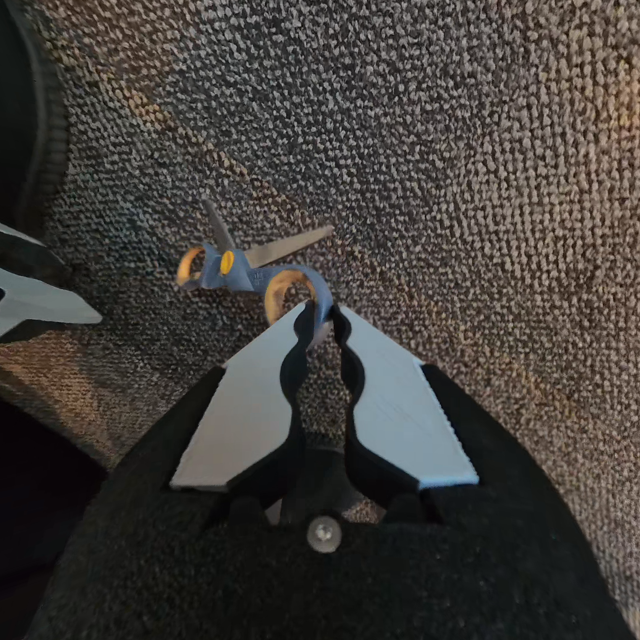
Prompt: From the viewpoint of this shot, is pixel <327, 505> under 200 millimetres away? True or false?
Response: False

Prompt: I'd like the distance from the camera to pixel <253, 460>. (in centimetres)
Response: 6.6 centimetres

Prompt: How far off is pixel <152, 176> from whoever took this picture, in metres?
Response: 0.285 metres

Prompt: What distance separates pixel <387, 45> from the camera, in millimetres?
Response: 219 millimetres

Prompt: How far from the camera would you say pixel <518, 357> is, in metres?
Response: 0.272 metres

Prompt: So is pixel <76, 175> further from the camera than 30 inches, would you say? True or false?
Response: False

